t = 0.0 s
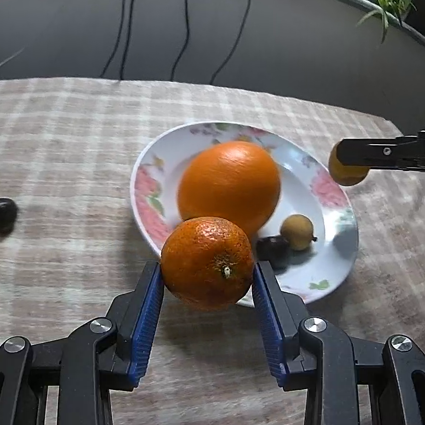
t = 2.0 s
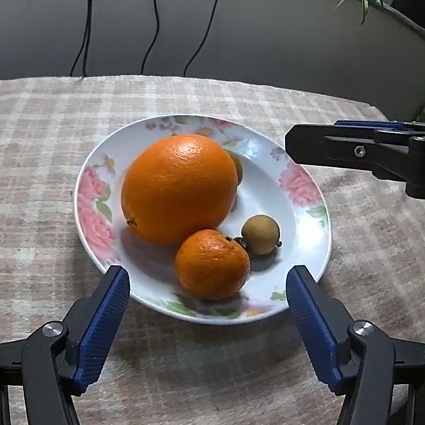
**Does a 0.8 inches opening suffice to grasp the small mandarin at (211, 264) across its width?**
no

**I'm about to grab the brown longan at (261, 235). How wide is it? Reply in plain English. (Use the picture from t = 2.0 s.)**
I'd put it at 1 inch.

